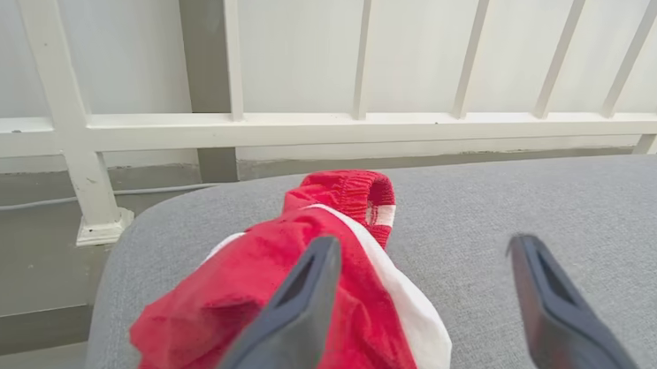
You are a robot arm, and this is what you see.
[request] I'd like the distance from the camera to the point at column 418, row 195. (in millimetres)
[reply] 345 millimetres
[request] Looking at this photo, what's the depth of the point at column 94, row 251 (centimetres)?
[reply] 65.1 centimetres
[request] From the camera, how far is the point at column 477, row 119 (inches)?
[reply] 31.2 inches
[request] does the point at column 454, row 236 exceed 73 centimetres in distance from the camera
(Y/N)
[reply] N
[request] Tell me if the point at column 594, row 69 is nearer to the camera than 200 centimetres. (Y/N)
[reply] Y
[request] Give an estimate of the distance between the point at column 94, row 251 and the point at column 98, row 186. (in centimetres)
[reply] 10.9 centimetres
